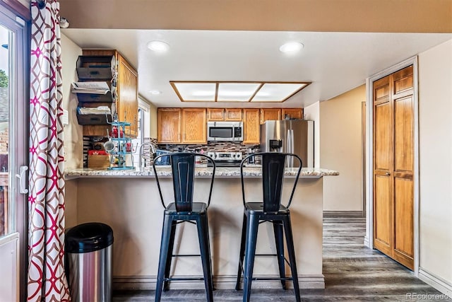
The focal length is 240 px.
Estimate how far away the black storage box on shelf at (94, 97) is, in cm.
202.7
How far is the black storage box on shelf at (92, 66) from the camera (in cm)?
205.9
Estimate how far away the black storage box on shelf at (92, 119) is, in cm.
202.9
